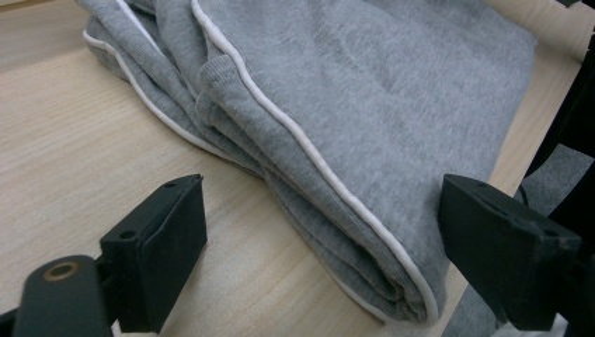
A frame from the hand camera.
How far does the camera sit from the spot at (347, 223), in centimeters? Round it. 8 cm.
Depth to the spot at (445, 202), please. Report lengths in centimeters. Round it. 9 cm.
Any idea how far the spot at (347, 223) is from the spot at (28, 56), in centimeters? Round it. 15 cm.
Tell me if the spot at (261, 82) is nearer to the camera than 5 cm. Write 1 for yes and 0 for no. 0
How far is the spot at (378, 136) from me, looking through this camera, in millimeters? 120 mm.
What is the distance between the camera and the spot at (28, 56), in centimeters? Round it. 13 cm.
